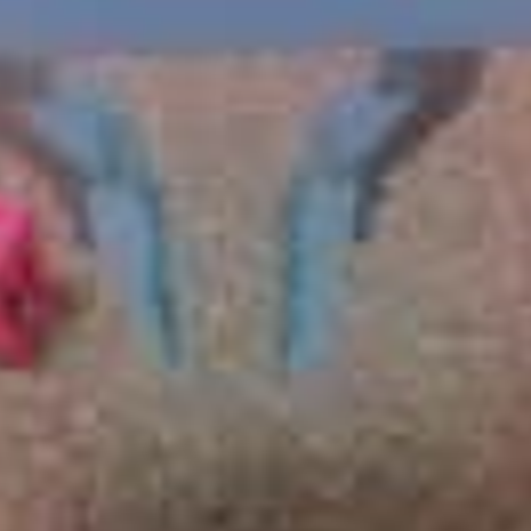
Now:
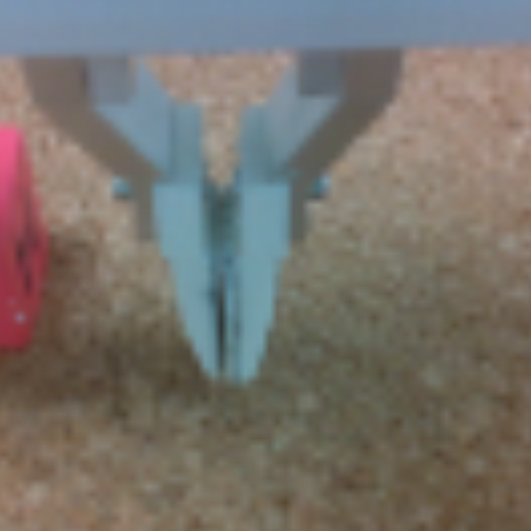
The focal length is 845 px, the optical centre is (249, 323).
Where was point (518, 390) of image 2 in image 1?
[386, 468]
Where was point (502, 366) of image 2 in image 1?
[380, 446]
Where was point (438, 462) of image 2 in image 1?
[296, 514]
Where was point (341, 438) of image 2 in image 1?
[226, 481]
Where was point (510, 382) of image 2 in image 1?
[382, 460]
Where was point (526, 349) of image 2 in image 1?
[406, 436]
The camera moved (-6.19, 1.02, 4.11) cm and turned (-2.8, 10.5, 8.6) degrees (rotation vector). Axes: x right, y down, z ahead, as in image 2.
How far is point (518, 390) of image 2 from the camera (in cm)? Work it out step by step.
Same point in image 1: (386, 468)
Lens distortion: small
Corrected for the turn = (386, 468) rotated by (2.8, -10.5, -8.6) degrees = (247, 414)
Parallax in x = 247 - 518 = -271 px
Pixels from centre = 247 - 249 = -2 px
Depth = (focal length * move right - pixels from centre * move ahead) / parallax = (845 * (-6.19) - (-2) * 4.11) / (-271) = (-5230.55 - (-8.22)) / (-271) = -5222.33 / (-271) = 19.3 cm
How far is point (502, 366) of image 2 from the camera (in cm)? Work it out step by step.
Same point in image 1: (380, 446)
Lens distortion: small
Corrected for the turn = (380, 446) rotated by (2.8, -10.5, -8.6) degrees = (238, 394)
Parallax in x = 238 - 502 = -264 px
Pixels from centre = 238 - 249 = -11 px
Depth = (focal length * move right - pixels from centre * move ahead) / parallax = (845 * (-6.19) - (-11) * 4.11) / (-264) = (-5230.55 - (-45.21)) / (-264) = -5185.34 / (-264) = 19.6 cm
